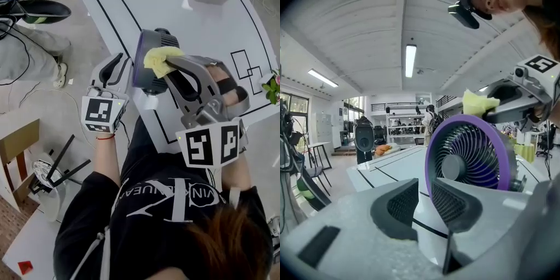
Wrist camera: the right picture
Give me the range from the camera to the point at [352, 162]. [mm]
2216 mm
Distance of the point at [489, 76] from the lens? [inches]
79.2 in
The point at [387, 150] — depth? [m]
2.660 m
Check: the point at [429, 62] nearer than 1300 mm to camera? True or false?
false
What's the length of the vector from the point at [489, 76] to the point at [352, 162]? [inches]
224.7 in
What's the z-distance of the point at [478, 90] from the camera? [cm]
330.6 cm
